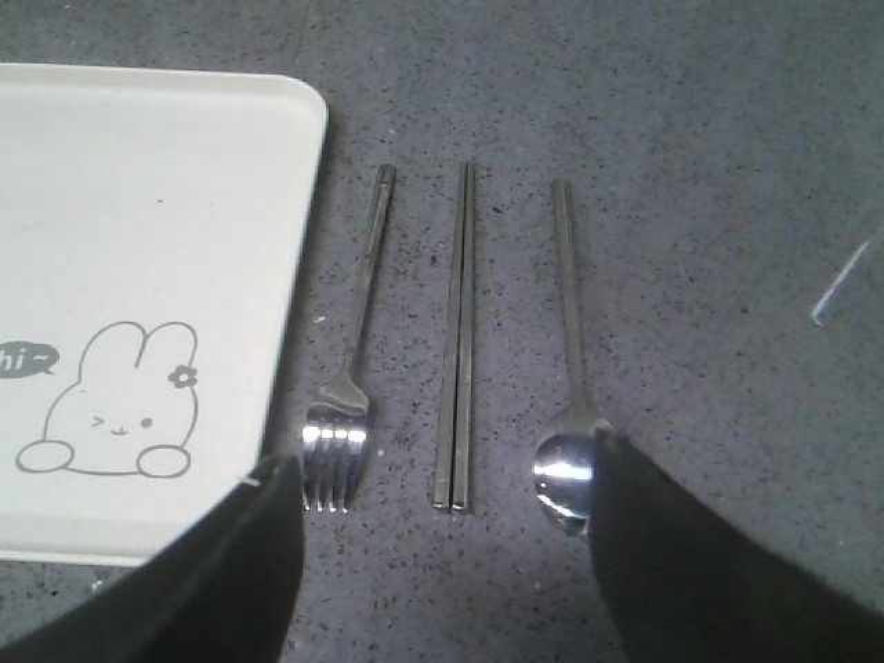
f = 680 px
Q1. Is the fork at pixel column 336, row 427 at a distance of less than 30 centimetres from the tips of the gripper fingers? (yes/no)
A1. Yes

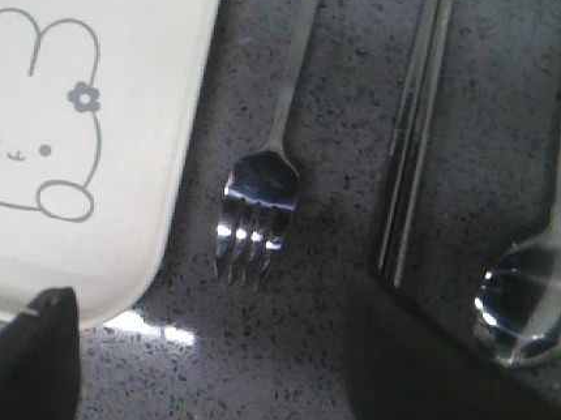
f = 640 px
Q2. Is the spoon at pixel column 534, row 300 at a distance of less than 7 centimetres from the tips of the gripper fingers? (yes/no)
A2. No

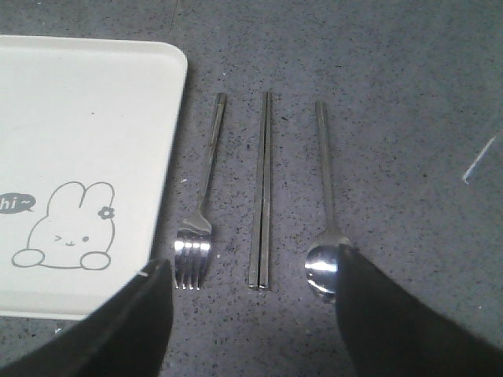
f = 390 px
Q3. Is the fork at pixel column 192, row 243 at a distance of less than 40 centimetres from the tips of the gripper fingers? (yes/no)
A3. Yes

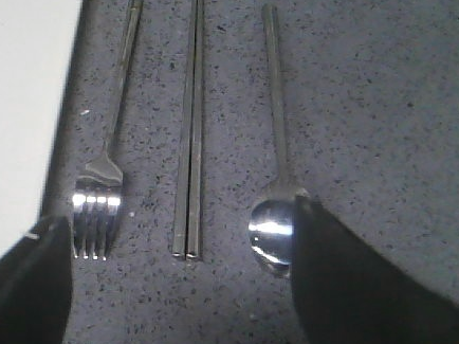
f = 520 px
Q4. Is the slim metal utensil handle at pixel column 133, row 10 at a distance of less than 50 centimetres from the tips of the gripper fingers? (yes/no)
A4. Yes

